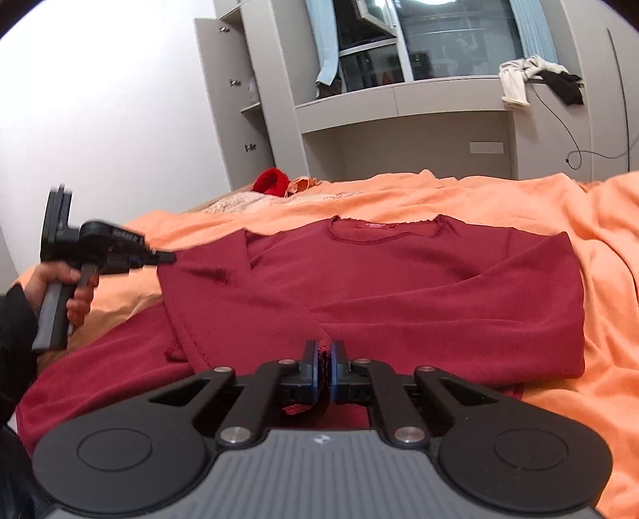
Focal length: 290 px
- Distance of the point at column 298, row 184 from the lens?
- The depth is 139 cm.
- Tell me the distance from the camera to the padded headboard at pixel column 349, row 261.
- The camera can't see the padded headboard from here.
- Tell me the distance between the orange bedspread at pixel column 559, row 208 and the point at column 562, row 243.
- approx 19 cm
